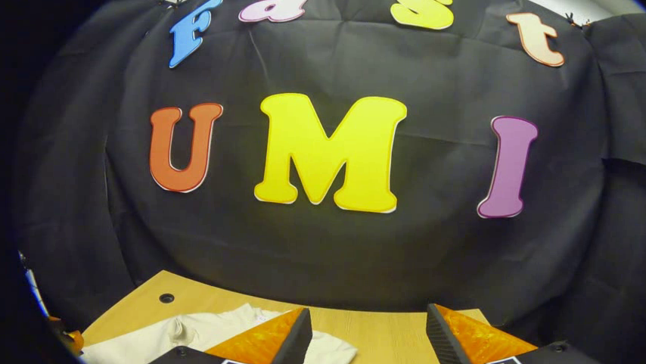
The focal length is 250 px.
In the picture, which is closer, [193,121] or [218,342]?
[218,342]

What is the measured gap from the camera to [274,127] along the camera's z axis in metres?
0.61

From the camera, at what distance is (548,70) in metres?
0.42

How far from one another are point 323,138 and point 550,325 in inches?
44.39

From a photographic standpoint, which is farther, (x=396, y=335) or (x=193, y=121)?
(x=193, y=121)

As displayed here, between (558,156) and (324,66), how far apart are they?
0.74m

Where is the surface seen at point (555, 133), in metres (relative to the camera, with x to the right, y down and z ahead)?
(0.665, -0.191, 0.445)

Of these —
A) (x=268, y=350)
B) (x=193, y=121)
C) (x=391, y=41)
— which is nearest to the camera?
(x=268, y=350)

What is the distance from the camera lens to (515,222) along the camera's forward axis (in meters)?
0.52

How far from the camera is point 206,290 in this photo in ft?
2.23

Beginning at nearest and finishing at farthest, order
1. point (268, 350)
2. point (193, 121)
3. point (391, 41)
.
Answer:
point (268, 350), point (391, 41), point (193, 121)

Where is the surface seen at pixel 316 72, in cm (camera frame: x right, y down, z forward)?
(-3.0, -32.9, 57.8)

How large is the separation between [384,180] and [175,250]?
76.5cm

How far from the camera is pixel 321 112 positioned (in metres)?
0.58

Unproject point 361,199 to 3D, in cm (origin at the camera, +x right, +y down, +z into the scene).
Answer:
(9.4, 4.8, 58.4)

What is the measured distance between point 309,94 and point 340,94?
0.08m

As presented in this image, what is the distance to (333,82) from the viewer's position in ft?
1.88

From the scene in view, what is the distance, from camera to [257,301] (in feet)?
2.18

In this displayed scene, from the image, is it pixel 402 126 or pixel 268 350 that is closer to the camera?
pixel 268 350

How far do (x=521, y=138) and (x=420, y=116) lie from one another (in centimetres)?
30.1

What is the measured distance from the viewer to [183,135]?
2.156ft

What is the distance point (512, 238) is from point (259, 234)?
74.5 cm

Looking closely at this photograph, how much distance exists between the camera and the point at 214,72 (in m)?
0.62
